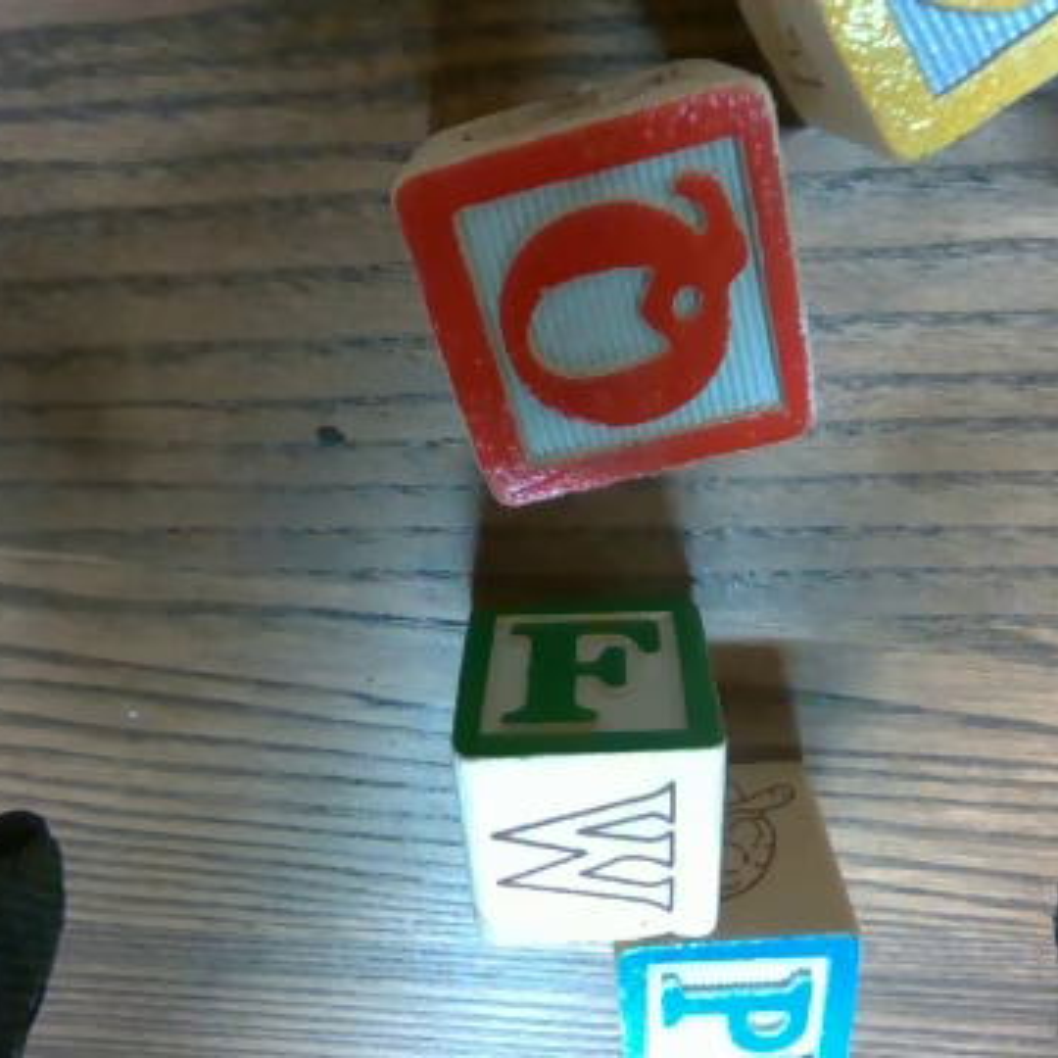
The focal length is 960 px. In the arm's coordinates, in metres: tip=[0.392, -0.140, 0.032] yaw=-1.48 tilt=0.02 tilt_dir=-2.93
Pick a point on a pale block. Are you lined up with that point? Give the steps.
Pale block: pixel (586, 724)
Where the gripper would land: (539, 803)
Error right in the picture ≈ 0.006 m
Error up in the picture ≈ 0.008 m
Picture right, in the arm's axes = (cos(yaw), sin(yaw)) = (cos(-1.48), sin(-1.48)) = (0.091, -0.996)
Picture up, in the arm's axes = (-sin(yaw), cos(yaw)) = (0.996, 0.091)
Move = error right × picture right + error up × picture up = 0.006 × (0.091, -0.996) + 0.008 × (0.996, 0.091) = (0.009, -0.005) m
New position = tip + move = (0.392, -0.140) + (0.009, -0.005) = (0.401, -0.145) m
Distance to move = √(0.009² + (-0.005)²) = 0.010 m
Lined up (within 0.02 m)? 0.010 < 0.02, so yes
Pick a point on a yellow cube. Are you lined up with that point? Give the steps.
Yellow cube: pixel (900, 72)
Where the gripper would land: (539, 803)
Error right in the picture ≈ 0.026 m
Error up in the picture ≈ 0.072 m
Picture right, in the arm's axes = (cos(yaw), sin(yaw)) = (cos(-1.48), sin(-1.48)) = (0.091, -0.996)
Picture up, in the arm's axes = (-sin(yaw), cos(yaw)) = (0.996, 0.091)
Move = error right × picture right + error up × picture up = 0.026 × (0.091, -0.996) + 0.072 × (0.996, 0.091) = (0.074, -0.019) m
New position = tip + move = (0.392, -0.140) + (0.074, -0.019) = (0.466, -0.159) m
Distance to move = √(0.074² + (-0.019)²) = 0.076 m
Lined up (within 0.02 m)? 0.076 ≥ 0.02, so no
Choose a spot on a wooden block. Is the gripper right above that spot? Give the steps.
Wooden block: pixel (592, 204)
Where the gripper would land: (539, 803)
Error right in the picture ≈ 0.004 m
Error up in the picture ≈ 0.063 m
Picture right, in the arm's axes = (cos(yaw), sin(yaw)) = (cos(-1.48), sin(-1.48)) = (0.091, -0.996)
Picture up, in the arm's axes = (-sin(yaw), cos(yaw)) = (0.996, 0.091)
Move = error right × picture right + error up × picture up = 0.004 × (0.091, -0.996) + 0.063 × (0.996, 0.091) = (0.063, 0.002) m
New position = tip + move = (0.392, -0.140) + (0.063, 0.002) = (0.455, -0.138) m
Distance to move = √(0.063² + 0.002²) = 0.063 m
Lined up (within 0.02 m)? 0.063 ≥ 0.02, so no
